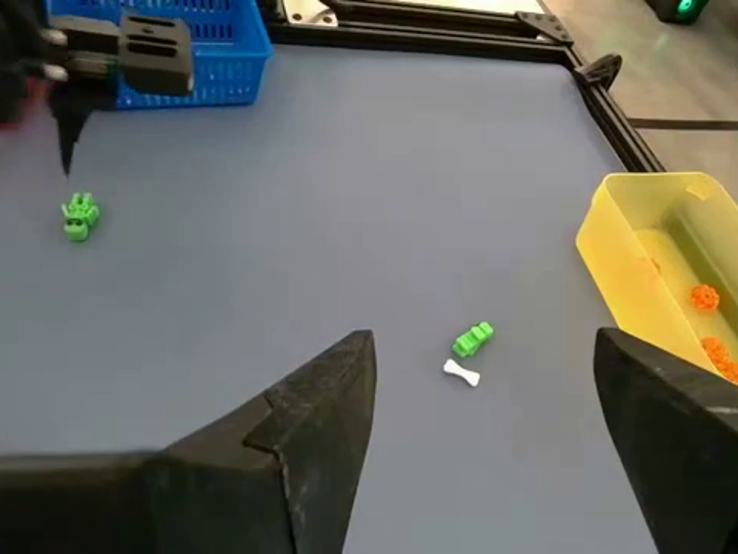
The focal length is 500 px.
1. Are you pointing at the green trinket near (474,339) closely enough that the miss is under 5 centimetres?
No.
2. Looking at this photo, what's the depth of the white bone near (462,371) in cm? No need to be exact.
It's roughly 34 centimetres from the lens.
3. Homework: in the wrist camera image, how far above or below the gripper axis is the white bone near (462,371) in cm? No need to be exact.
I'd say 12 centimetres down.
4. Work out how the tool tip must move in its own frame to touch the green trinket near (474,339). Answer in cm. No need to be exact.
It's 2 centimetres right, 11 centimetres down and 21 centimetres forward.
